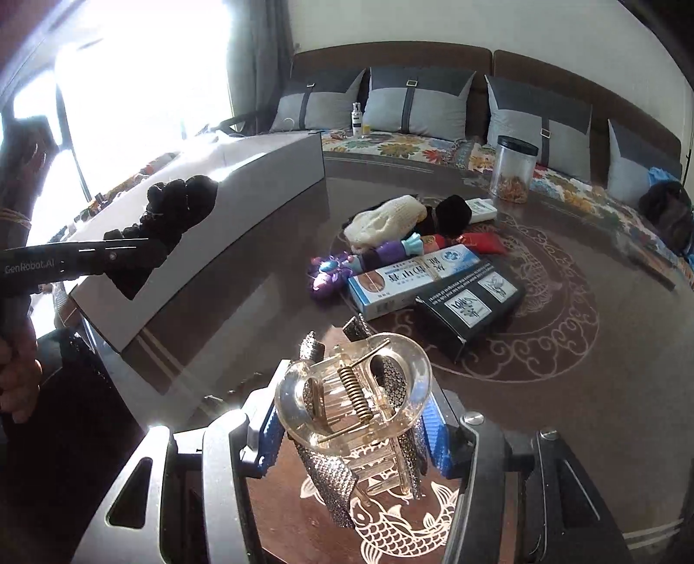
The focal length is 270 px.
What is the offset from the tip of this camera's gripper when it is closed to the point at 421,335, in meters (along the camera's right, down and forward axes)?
(0.061, -0.003, 0.101)

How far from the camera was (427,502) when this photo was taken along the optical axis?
0.435 ft

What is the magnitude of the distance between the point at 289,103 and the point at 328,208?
1.411 metres

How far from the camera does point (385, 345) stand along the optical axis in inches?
4.00

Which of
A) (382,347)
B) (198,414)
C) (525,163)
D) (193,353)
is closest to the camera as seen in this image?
(382,347)

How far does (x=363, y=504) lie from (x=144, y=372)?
0.240 m

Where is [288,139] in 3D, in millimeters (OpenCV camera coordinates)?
(-128, -321, 462)

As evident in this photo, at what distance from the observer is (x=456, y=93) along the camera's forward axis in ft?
3.038

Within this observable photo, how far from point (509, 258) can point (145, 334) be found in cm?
45.9

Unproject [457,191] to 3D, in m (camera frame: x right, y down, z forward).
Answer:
(0.201, -0.201, 0.449)

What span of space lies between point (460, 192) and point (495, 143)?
0.848 meters

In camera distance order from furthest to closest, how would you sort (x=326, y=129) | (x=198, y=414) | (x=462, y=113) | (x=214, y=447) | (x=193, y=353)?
(x=326, y=129)
(x=462, y=113)
(x=193, y=353)
(x=198, y=414)
(x=214, y=447)

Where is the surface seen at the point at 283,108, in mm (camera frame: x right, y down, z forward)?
(-429, -1189, 1330)

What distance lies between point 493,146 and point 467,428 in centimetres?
131.5

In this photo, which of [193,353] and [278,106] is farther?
[278,106]

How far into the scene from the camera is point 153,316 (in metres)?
0.262

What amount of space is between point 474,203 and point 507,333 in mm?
247

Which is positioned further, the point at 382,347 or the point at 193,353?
the point at 193,353

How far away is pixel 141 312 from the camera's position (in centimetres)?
24.5

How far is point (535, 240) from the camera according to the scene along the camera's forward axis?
1.088 feet

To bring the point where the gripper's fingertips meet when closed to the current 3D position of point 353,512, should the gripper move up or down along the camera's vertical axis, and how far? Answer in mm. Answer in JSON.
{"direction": "down", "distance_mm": 102}

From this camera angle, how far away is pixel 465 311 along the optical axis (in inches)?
7.93

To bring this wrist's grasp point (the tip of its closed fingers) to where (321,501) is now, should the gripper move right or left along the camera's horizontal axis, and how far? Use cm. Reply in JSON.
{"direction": "left", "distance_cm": 2.1}

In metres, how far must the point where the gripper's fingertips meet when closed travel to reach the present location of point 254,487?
0.118

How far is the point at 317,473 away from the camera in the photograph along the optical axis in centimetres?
9.9

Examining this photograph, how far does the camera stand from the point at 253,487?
142 millimetres
